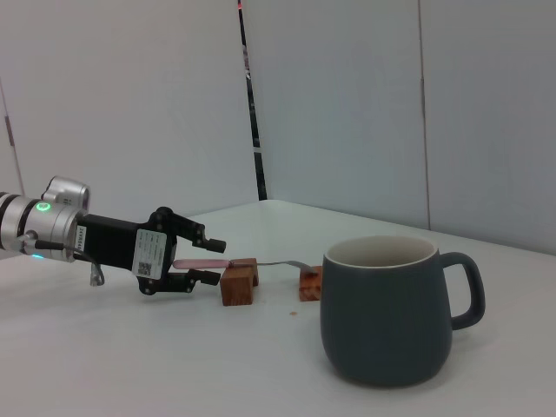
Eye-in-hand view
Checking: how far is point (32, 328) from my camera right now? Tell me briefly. Along the camera's viewing axis, point (32, 328) is 521 mm out.
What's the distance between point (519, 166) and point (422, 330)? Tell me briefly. The direct distance between point (519, 166) and point (422, 330) works out to 322 mm.
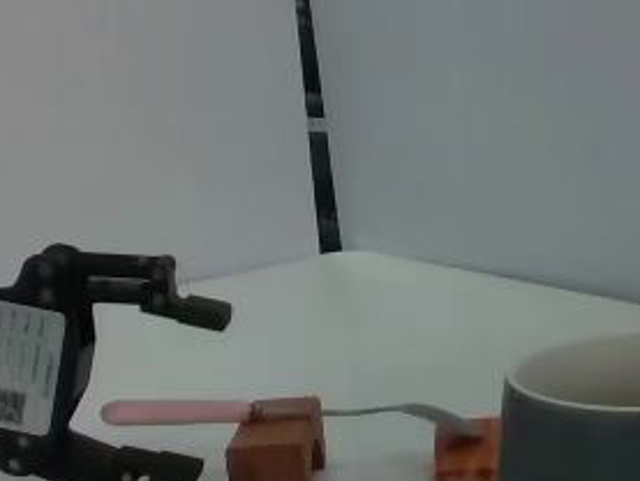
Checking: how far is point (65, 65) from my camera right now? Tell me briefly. Along the camera's viewing axis, point (65, 65) is 926 mm out.
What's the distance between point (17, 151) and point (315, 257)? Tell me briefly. The direct distance between point (17, 151) and point (315, 257) works out to 235 mm.
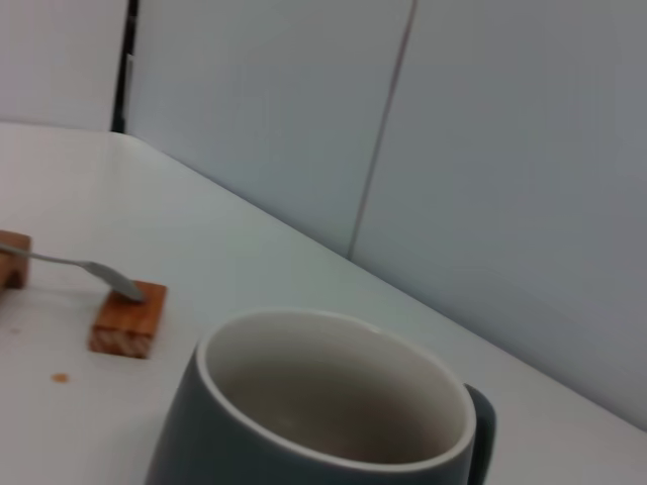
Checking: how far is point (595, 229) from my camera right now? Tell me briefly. Along the camera's viewing axis, point (595, 229) is 399 mm out.
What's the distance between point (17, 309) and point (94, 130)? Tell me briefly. The direct distance between point (17, 309) and point (94, 130) works out to 483 mm.
